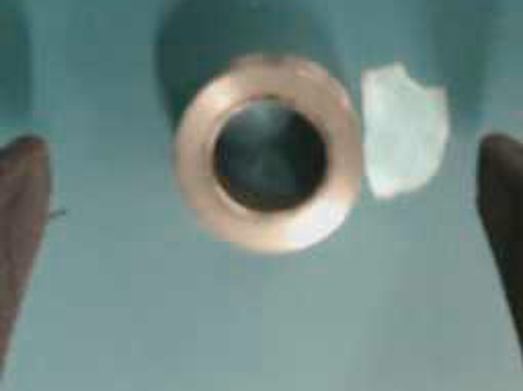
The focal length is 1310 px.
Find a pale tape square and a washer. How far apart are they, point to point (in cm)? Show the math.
Pale tape square: at (405, 129), depth ~ 18.0 cm
Washer: at (269, 152), depth ~ 17.9 cm
Difference across the image ~ 1.9 cm
Depth difference = 18.0 - 17.9 = 0.1 cm
Distance = sqrt(difference across the image**2 + depth difference**2) = sqrt(1.9**2 + 0.1**2) = 1.9 cm
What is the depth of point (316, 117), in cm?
17.0
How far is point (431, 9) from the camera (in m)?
0.177
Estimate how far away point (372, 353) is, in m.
0.187
